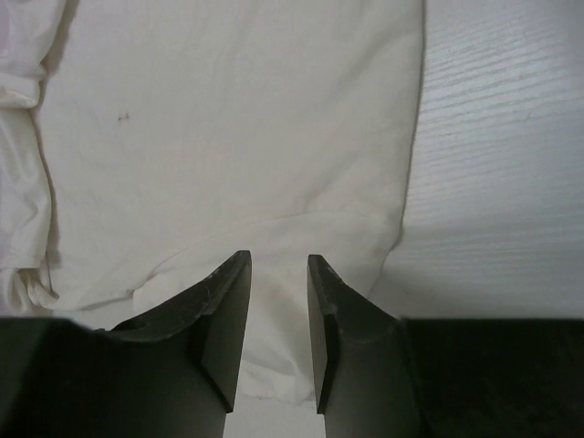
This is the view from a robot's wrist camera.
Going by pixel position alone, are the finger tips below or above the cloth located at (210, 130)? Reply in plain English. In the image, the finger tips are below the cloth located at (210, 130).
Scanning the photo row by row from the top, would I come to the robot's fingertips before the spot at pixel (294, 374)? Yes.
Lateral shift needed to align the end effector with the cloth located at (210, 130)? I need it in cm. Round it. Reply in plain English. It comes to 5 centimeters left.
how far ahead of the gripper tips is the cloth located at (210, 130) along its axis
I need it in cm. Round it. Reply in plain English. About 13 centimeters, forward only.
